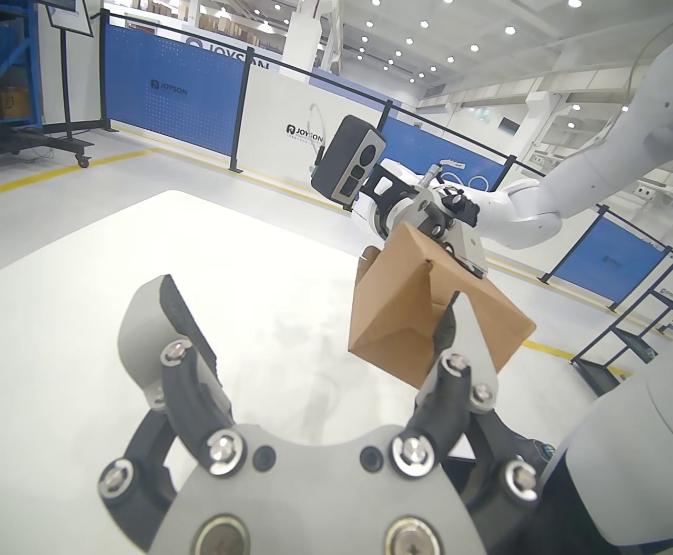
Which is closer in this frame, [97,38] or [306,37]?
[97,38]

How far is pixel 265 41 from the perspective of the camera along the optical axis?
13.209ft

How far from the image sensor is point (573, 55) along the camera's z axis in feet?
10.949

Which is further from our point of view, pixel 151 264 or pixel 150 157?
pixel 150 157

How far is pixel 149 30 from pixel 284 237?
370.2 cm

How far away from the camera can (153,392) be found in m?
0.076

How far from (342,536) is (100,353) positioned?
1.053 feet

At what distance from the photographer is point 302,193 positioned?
2982 millimetres

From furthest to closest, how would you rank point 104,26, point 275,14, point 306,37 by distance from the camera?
point 275,14
point 306,37
point 104,26

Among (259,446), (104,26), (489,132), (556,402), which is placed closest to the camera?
(259,446)

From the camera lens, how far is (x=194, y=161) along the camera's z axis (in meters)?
2.795

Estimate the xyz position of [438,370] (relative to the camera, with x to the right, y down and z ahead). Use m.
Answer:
(0.038, 0.029, 0.081)

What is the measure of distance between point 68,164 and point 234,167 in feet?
4.878

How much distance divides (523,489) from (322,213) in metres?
2.801

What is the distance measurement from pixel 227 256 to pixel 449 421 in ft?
1.556

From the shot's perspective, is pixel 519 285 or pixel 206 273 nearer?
pixel 206 273

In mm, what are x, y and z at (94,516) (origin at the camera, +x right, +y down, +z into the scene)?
(-166, 172, 160)

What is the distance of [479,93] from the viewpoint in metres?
4.854

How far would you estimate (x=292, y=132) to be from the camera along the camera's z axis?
263.6cm

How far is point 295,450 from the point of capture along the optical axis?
0.197 feet

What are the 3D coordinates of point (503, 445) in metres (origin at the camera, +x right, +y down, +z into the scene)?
(0.052, 0.047, 0.068)

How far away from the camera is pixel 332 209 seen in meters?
2.946

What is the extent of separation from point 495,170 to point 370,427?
10.629 feet
